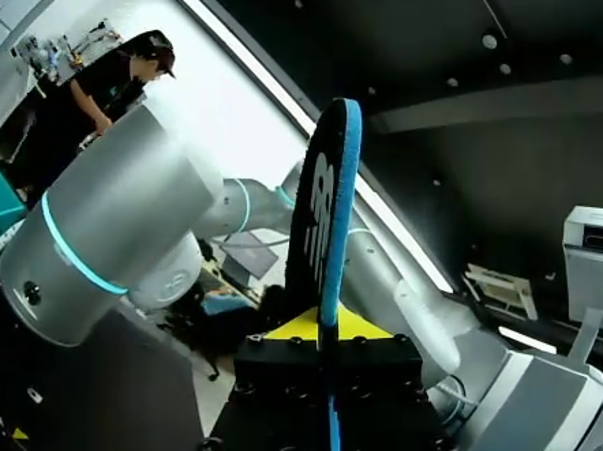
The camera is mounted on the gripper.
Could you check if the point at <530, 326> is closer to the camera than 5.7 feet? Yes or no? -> No.
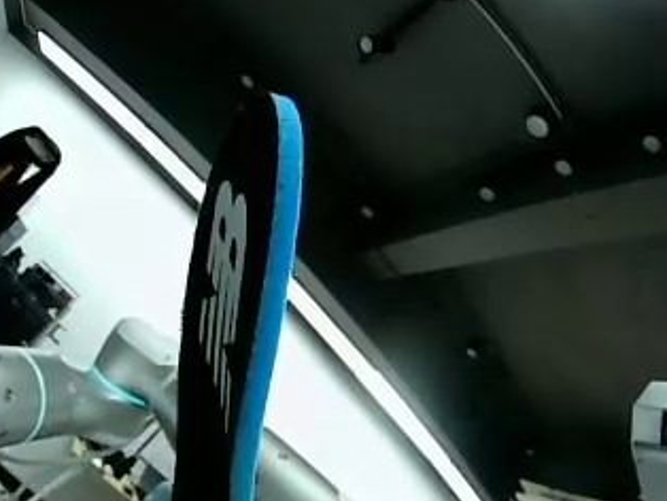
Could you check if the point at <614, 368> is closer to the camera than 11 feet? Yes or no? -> Yes.
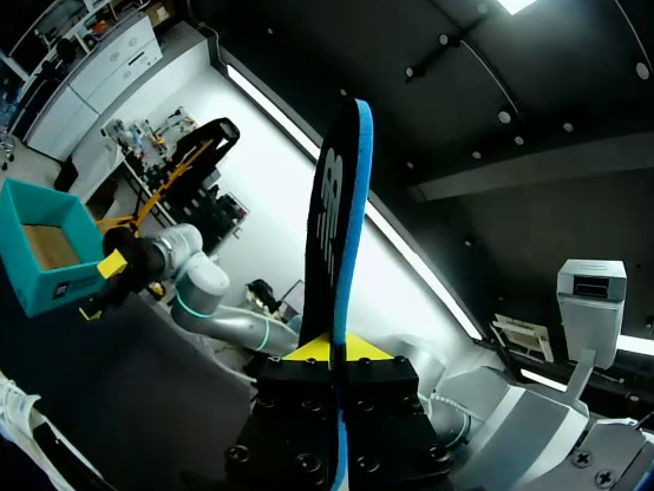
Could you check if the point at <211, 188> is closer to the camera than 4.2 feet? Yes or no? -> No.
